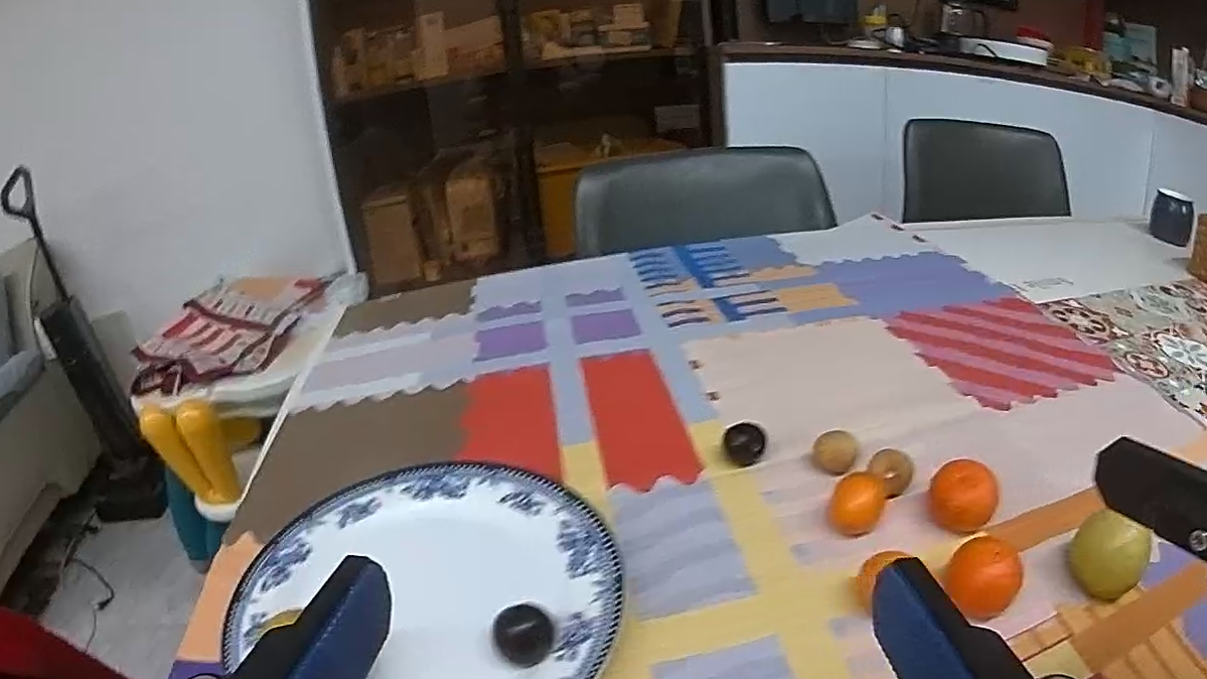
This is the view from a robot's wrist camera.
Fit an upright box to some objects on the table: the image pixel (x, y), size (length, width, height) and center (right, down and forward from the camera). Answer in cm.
- orange fruit: [858, 500], [3.0, 2.2, 2.8], [13.4, 9.0, 30.0] cm

